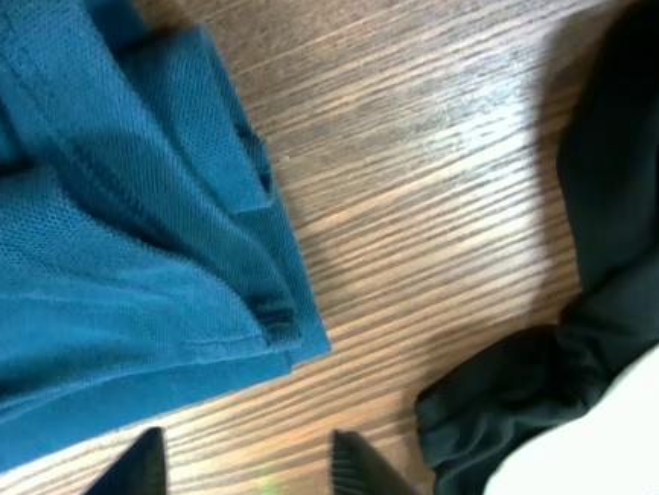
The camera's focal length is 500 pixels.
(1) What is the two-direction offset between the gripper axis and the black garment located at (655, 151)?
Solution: Right: 4.3 inches, up: 1.8 inches.
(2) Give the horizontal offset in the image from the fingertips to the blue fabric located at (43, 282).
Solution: Left: 2.0 inches.
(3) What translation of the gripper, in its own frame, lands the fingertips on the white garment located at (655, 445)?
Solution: Right: 7.5 inches, down: 4.1 inches, forward: 4.3 inches.
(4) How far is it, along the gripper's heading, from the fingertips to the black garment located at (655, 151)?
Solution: 2.6 inches.
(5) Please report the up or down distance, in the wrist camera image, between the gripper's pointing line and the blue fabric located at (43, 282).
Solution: Up: 0.9 inches.
